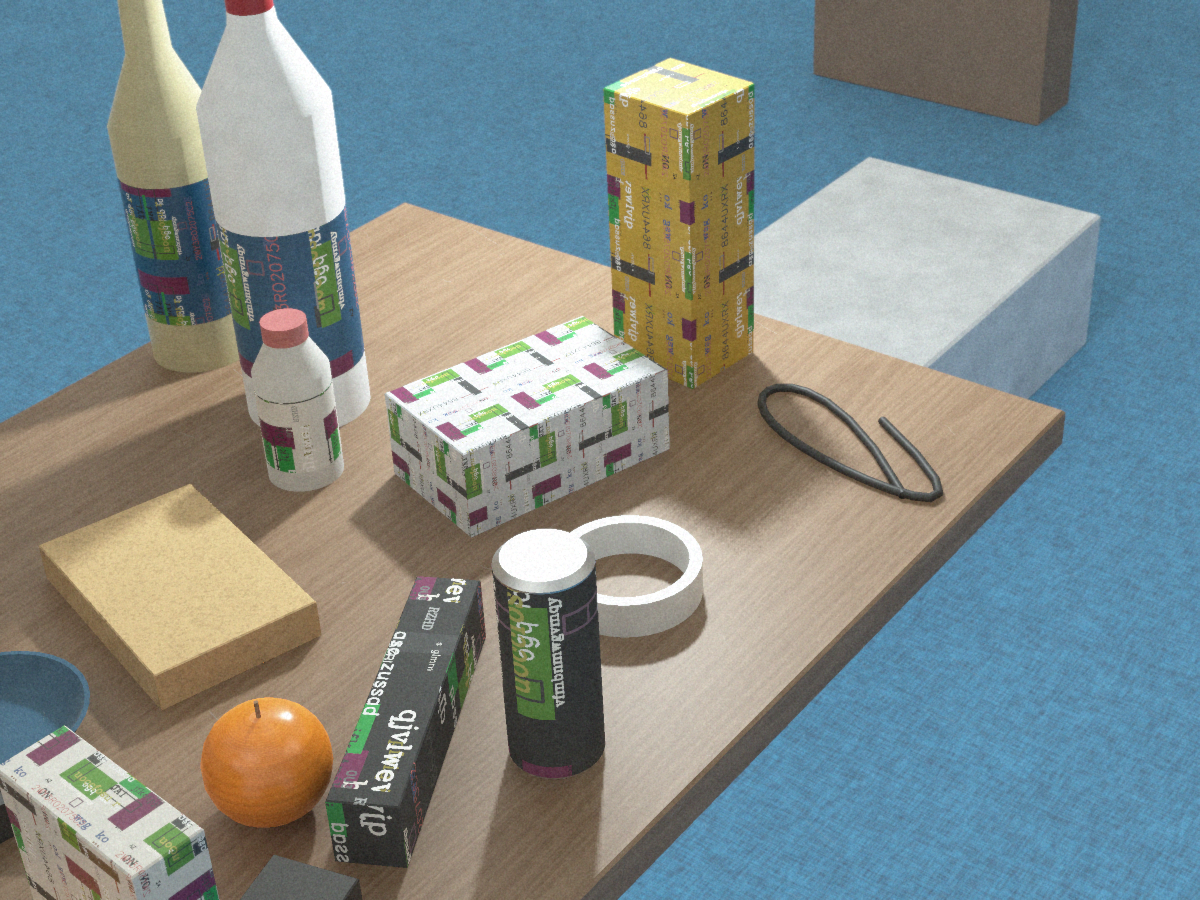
(1) Judging by depth only, is the surface at (111, 245) nearer to the viewer than the bottle at (280, 198)?
Solution: No.
(2) Tell me how far into the scene the box at (528, 423) sits, measured from the camera. Round it. Reply in plain English.
Solution: The box at (528, 423) is at a depth of 4 feet.
(3) The surface at (232, 659) is how far from the camera? Round it. Reply in plain English.
Solution: Relative to the camera, the surface at (232, 659) sits at a depth of 3 feet.
(4) What's the distance from my viewpoint to the surface at (540, 235)? Round it. Reply in plain English.
Solution: In this image, the depth of the surface at (540, 235) is roughly 10 feet.
(5) What's the z-distance of the surface at (776, 765) from the camera? Round it. Reply in plain English.
Solution: Relative to the camera, the surface at (776, 765) sits at a depth of 7 feet.
(6) Give me the range from the camera to the surface at (57, 672). Round it. Reply in plain English.
Solution: In camera coordinates, the surface at (57, 672) has a depth of 3 feet.
(7) Depth reading at the surface at (453, 55)? Round it. Reply in plain English.
Solution: From the lens, the surface at (453, 55) is about 13 feet away.
